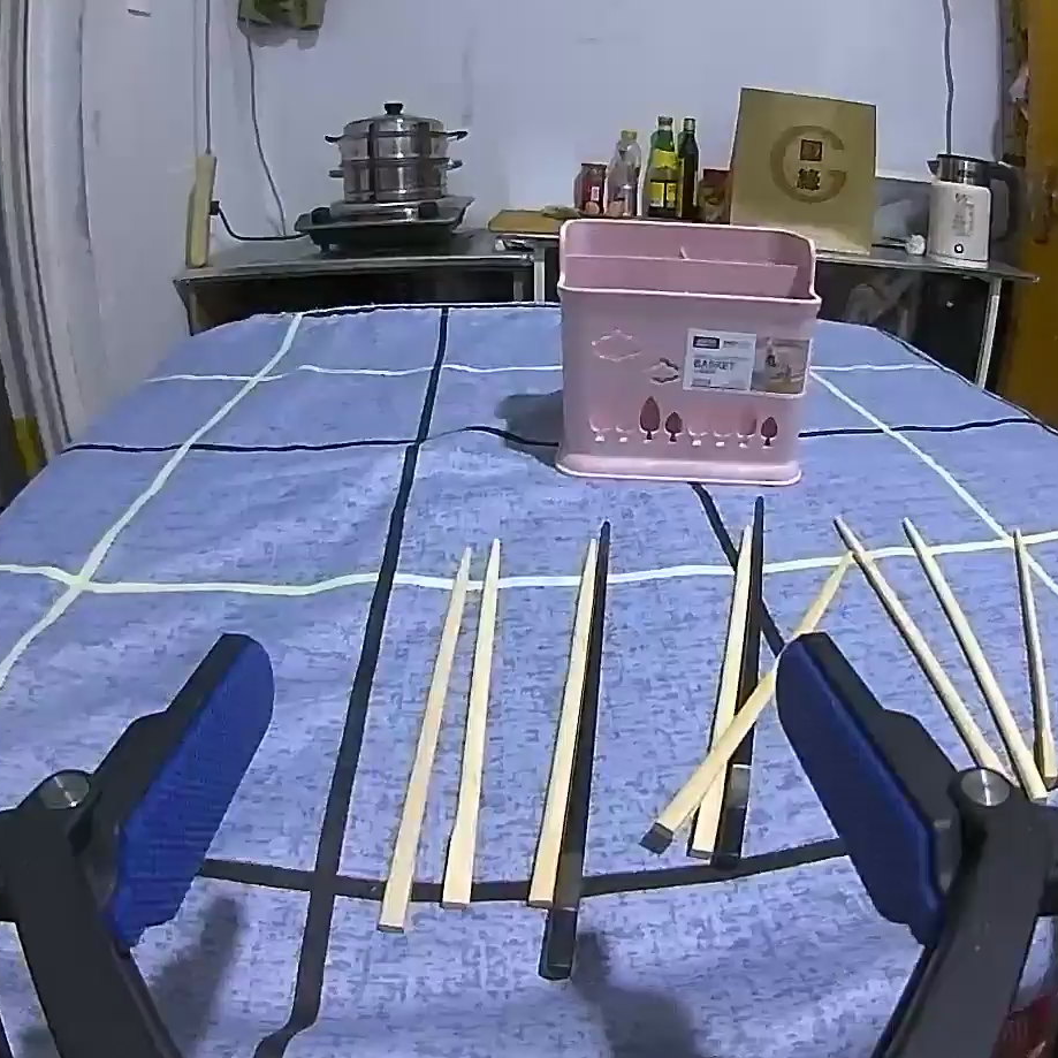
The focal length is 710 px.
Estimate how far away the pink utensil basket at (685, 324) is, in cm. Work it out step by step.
Real span ≈ 13.8 cm
Edge pixels: (563, 346), (808, 357)
Apparent span = √((808 − 563)² + (357 − 346)²) = 245 px
Depth = focal length × real span / apparent span = 710 × 13.8 / 245 = 40.0 cm
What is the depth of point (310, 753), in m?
0.214
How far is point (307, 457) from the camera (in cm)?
42.9
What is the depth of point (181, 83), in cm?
120.3
